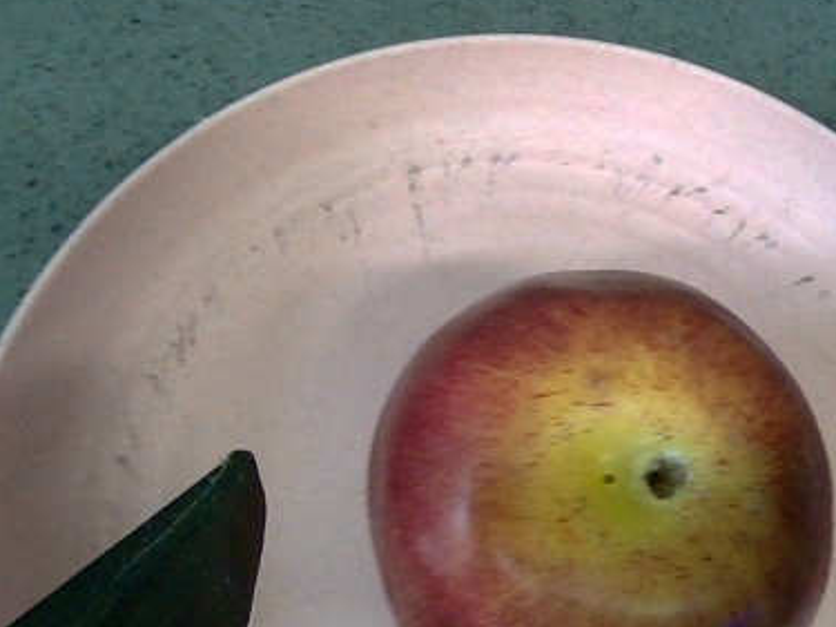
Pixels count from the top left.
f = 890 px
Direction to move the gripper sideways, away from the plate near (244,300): right.
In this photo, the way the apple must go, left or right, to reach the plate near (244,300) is left.
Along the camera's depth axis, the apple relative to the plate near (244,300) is closer.
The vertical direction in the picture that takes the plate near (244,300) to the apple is down.
